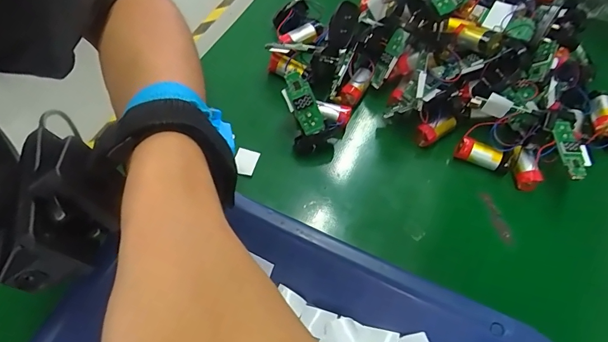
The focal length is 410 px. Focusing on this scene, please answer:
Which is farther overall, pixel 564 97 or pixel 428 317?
pixel 564 97

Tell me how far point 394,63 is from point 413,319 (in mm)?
175

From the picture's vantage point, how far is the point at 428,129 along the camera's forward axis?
29.0cm

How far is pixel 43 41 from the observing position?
24.9cm

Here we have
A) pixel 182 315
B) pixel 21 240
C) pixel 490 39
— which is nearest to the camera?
pixel 182 315

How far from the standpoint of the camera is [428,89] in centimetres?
28.8

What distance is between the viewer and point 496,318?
0.209 m

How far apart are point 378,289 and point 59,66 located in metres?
0.252

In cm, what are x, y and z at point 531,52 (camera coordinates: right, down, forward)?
(15.0, -7.8, 27.1)

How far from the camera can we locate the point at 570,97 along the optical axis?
0.312 meters

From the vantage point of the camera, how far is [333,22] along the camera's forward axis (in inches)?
12.01

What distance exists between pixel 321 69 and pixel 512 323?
196mm

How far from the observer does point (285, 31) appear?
0.333 meters

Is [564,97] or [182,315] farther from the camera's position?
[564,97]

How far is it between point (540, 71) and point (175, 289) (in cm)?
29.7

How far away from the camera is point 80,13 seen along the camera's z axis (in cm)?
24.6

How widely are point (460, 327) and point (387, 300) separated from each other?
39 mm

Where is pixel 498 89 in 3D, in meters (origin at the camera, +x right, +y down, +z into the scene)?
(0.130, -0.054, 0.274)

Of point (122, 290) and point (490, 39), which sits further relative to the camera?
point (490, 39)

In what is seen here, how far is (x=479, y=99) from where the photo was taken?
27.6 cm

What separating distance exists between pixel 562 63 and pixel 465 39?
0.082 metres

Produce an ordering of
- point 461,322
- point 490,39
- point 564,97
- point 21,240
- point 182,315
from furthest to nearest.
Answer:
point 564,97
point 490,39
point 461,322
point 21,240
point 182,315

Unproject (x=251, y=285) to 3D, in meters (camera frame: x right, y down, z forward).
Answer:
(-0.015, 0.034, 0.122)
